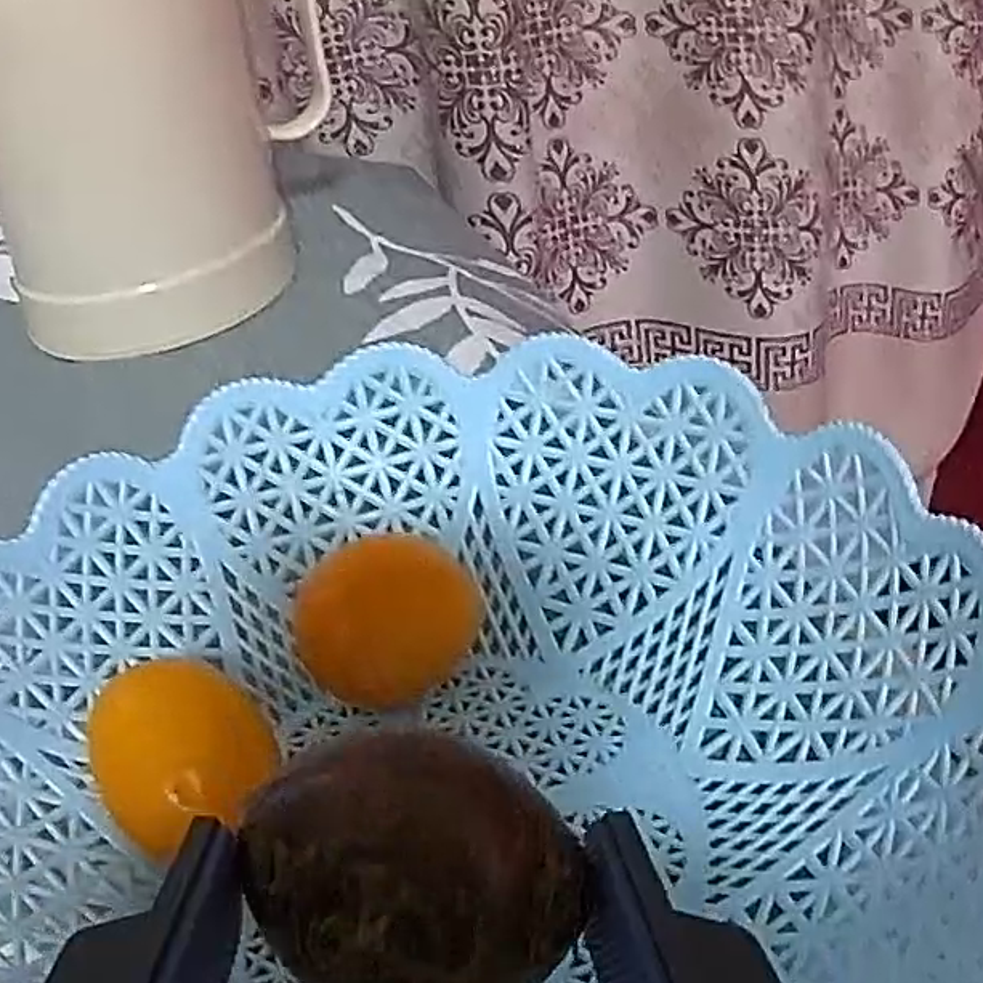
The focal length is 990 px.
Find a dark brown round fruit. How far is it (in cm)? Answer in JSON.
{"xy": [417, 903], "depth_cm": 10.2}
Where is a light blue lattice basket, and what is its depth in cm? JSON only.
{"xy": [823, 622], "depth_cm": 19.2}
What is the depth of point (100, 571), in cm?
22.4
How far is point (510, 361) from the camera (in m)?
0.237
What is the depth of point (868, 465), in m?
0.184
